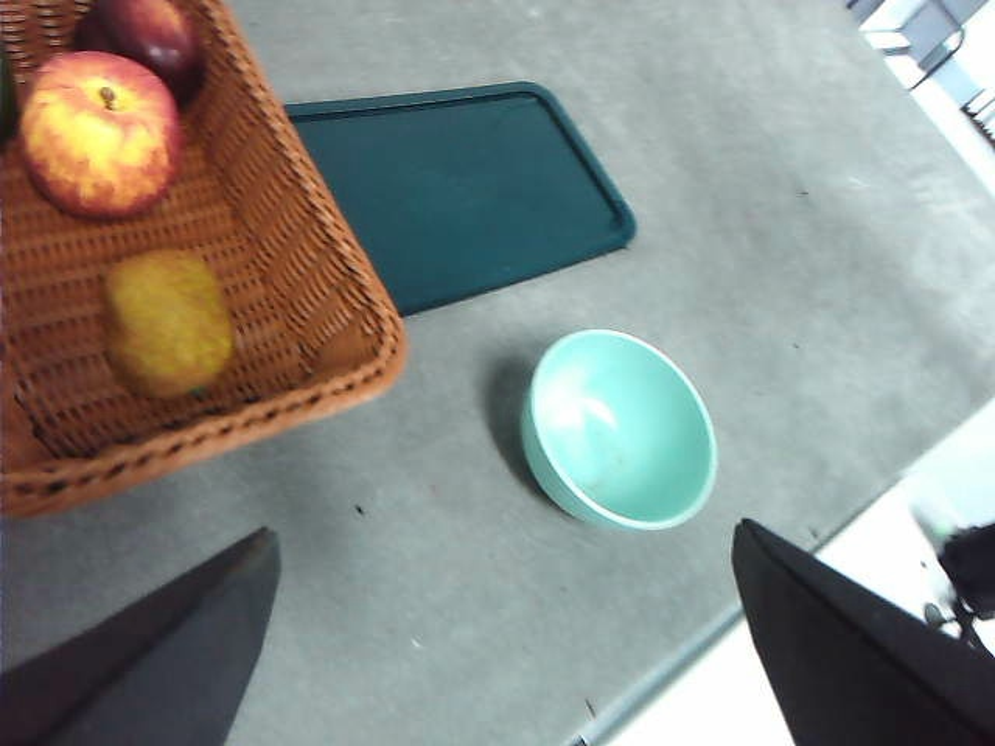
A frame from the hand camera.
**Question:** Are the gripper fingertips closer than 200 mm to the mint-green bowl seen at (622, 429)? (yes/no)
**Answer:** no

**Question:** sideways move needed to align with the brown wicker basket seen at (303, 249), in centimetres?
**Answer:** 11.1 cm left

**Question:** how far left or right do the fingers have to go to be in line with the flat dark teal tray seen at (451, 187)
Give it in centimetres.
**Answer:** 4.2 cm left

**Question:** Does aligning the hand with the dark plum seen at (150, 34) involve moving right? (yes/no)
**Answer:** no

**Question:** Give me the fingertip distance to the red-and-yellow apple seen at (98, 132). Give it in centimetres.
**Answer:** 30.3 cm

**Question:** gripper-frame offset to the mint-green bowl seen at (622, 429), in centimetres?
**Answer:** 7.2 cm right, 12.3 cm down and 31.0 cm forward

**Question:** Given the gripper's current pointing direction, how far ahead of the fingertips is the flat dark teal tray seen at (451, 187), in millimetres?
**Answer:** 406 mm

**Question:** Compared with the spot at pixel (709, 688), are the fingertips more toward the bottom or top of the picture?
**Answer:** top

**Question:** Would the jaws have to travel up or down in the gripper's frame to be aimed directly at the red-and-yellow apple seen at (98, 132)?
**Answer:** up

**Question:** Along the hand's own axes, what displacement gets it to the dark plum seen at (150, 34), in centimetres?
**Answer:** 18.4 cm left, 10.7 cm up and 29.3 cm forward

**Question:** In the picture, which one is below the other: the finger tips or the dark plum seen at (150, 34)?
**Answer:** the finger tips

